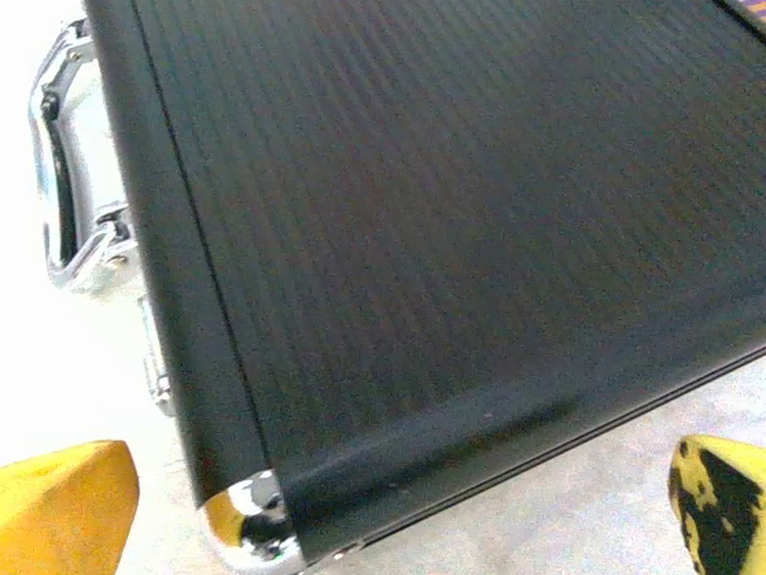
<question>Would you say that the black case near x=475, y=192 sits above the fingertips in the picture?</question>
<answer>Yes.</answer>
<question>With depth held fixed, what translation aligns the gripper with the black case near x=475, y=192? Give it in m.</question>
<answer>Right: 0.017 m, up: 0.033 m.</answer>
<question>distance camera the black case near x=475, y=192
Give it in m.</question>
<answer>0.123 m.</answer>
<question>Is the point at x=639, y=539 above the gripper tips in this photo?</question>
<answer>No.</answer>
